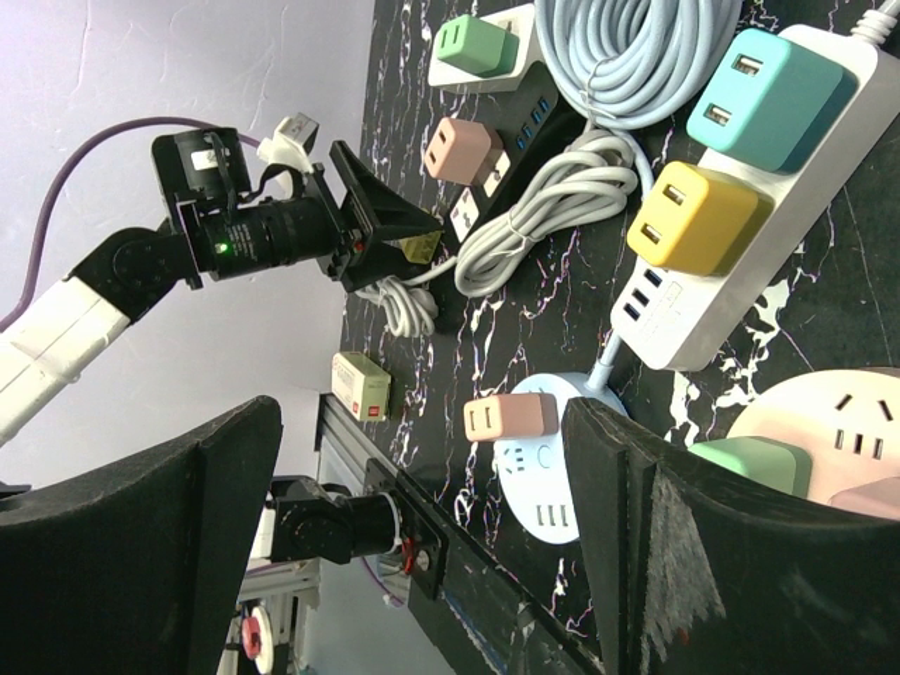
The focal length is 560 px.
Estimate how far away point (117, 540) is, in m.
0.073
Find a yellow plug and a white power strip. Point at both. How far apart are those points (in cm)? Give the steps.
Yellow plug: at (701, 217), depth ≈ 21.6 cm
White power strip: at (672, 317), depth ≈ 27.3 cm
Offset across the image ≈ 3.8 cm
Depth offset = 27.3 - 21.6 = 5.7 cm
Distance = sqrt(offset across the image^2 + depth offset^2) = sqrt(3.8^2 + 5.7^2) = 6.9 cm
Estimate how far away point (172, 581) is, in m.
0.088
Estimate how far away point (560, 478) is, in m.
0.342
